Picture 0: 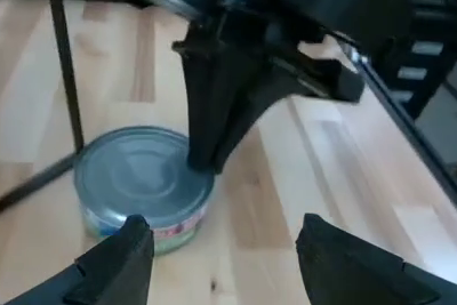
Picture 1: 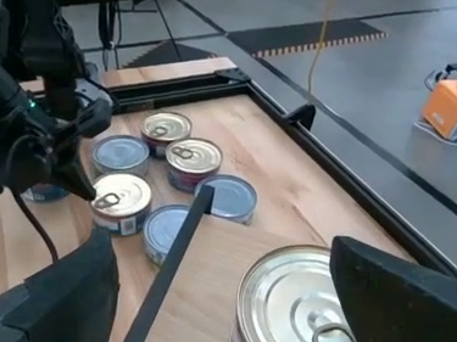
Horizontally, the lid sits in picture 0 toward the left.
